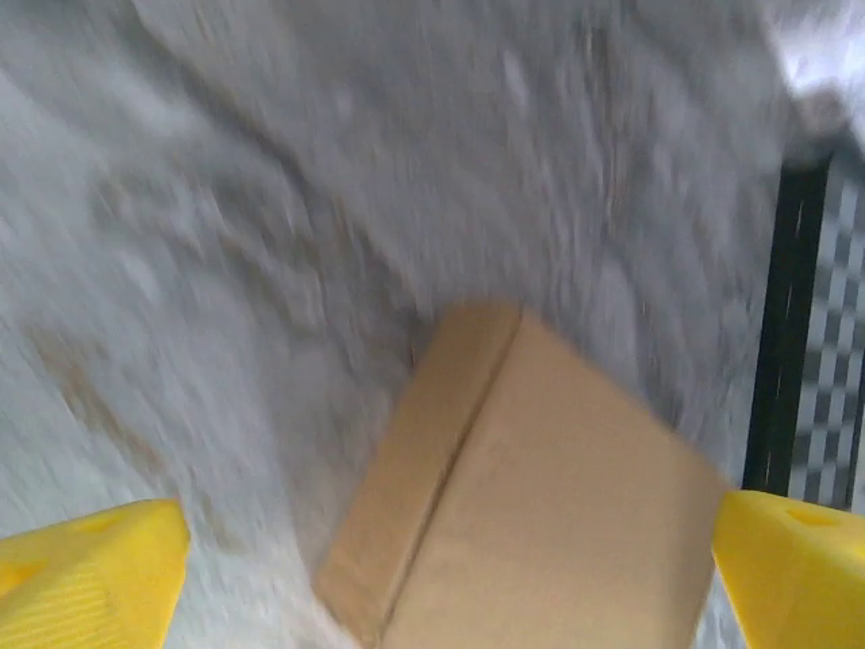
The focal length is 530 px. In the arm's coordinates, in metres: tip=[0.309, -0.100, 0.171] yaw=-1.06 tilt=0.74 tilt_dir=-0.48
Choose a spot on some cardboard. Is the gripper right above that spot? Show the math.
Cardboard: pixel (530, 513)
Where the gripper would land: (212, 389)
Offset right in the picture ≈ 0.132 m
Offset up in the picture ≈ -0.068 m
Picture right, in the arm's axes = (cos(yaw), sin(yaw)) = (cos(-1.06), sin(-1.06)) = (0.489, -0.872)
Picture up, in the arm's axes = (-sin(yaw), cos(yaw)) = (0.872, 0.489)
Move = offset right × picture right + offset up × picture up = 0.132 × (0.489, -0.872) + (-0.068) × (0.872, 0.489) = (0.005, -0.148) m
New position = tip + move = (0.309, -0.100) + (0.005, -0.148) = (0.314, -0.248) m
Length of the move = √(0.005² + (-0.148)²) = 0.148 m
Lined up (within 0.02 m)? 0.148 ≥ 0.02, so no
